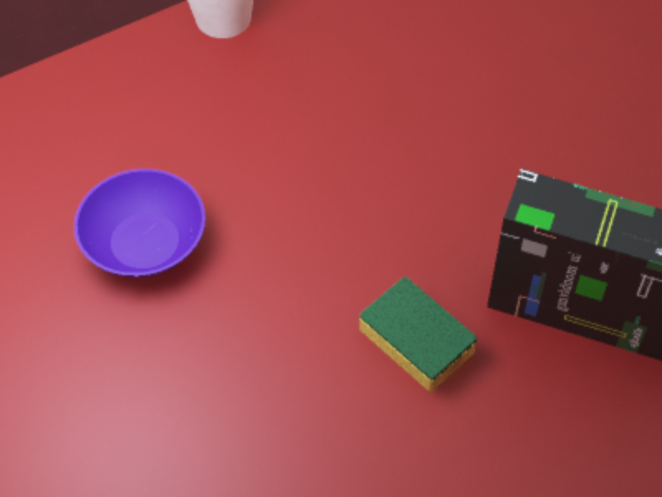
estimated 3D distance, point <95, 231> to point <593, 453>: 54.1 centimeters
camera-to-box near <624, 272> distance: 109.3 centimeters
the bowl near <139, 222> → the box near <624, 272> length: 49.9 centimeters
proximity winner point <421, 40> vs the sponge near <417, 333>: The sponge near <417, 333>
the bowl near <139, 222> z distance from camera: 128.1 centimeters
